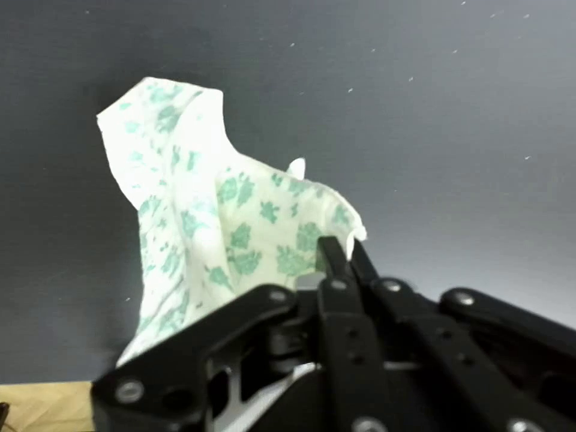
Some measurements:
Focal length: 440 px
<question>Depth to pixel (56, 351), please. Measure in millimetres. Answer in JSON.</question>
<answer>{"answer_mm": 461}</answer>
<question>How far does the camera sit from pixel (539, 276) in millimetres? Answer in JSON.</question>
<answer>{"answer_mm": 491}</answer>
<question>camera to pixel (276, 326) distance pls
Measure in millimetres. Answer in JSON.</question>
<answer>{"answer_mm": 115}</answer>
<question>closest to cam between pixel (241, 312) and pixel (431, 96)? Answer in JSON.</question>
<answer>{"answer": "pixel (241, 312)"}</answer>
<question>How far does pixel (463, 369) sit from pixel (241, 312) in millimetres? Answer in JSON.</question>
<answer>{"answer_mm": 52}</answer>
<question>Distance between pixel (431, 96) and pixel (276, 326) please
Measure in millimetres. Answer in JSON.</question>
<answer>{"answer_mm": 289}</answer>
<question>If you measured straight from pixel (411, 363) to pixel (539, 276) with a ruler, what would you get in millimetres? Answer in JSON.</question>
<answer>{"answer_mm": 460}</answer>
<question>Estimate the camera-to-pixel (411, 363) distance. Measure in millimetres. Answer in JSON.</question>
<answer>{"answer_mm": 101}</answer>
